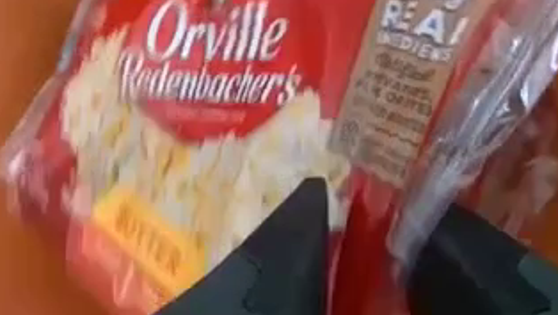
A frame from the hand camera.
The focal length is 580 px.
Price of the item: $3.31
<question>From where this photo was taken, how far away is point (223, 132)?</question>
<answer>Roughly 15.0 cm.</answer>
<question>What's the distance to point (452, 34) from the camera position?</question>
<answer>Roughly 10.3 cm.</answer>
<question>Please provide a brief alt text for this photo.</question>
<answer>Gripper at a red popcorn package</answer>
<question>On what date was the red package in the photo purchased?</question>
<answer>The purchase date cannot be determined from the photo.</answer>
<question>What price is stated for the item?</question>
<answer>$3.31</answer>
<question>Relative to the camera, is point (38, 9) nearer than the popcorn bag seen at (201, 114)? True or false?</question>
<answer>False.</answer>
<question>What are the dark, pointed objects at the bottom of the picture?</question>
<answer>They appear to be the black fingers of a gripper.</answer>
